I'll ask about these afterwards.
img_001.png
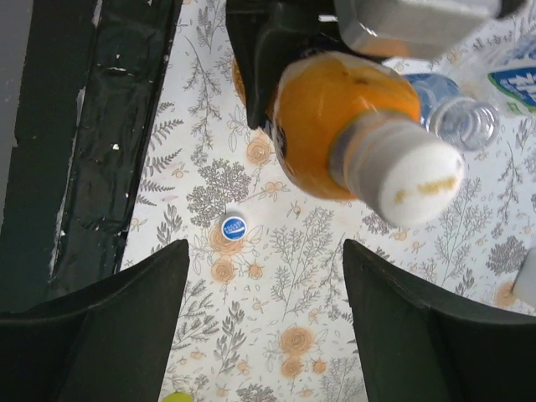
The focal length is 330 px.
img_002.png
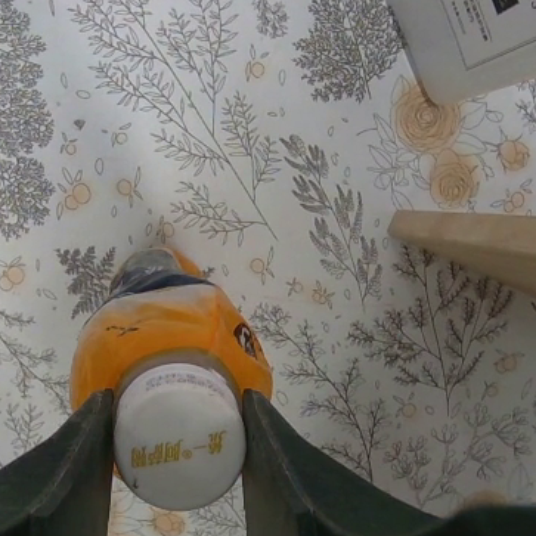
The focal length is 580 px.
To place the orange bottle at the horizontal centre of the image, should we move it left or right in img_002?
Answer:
right
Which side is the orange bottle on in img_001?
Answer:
right
